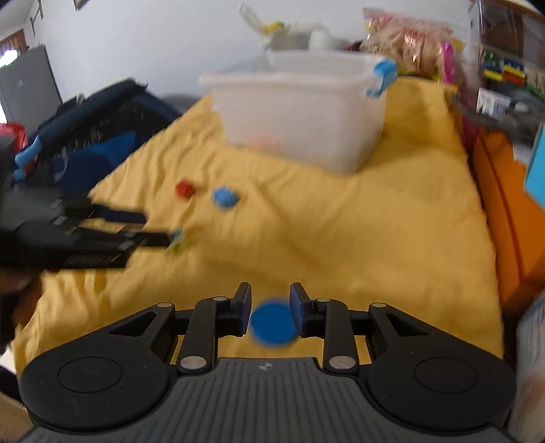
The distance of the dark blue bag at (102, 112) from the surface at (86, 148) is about 14.5cm.
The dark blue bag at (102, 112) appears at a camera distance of 53.7cm.
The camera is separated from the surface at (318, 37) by 49.9cm.
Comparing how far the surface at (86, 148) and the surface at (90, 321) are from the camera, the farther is the surface at (86, 148).
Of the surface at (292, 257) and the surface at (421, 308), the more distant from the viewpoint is the surface at (292, 257).
